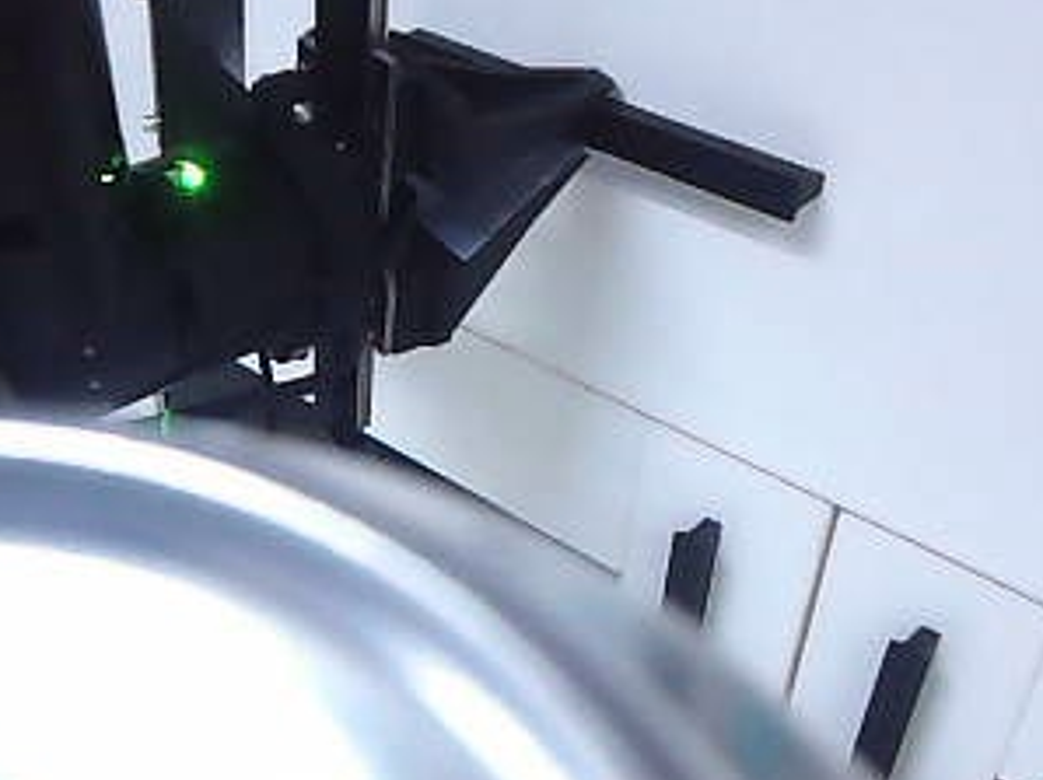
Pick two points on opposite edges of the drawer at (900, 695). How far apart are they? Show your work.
Physical size ≈ 6.7 cm
Edge pixels: (804, 656), (1008, 740)
Size in the image = √((1008 - 804)² + (740 - 656)²) = 221 px
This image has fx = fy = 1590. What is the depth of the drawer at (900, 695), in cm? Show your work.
Distance from the camera = focal length · physical size / size in the image = 1590 · 6.7 / 221 = 48.2 cm
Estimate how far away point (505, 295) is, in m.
0.55
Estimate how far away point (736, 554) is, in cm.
52.7
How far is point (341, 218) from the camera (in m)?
0.42
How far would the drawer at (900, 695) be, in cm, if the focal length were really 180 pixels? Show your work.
Distance from the camera = focal length · physical size / size in the image = 180 · 6.7 / 221 = 5.5 cm
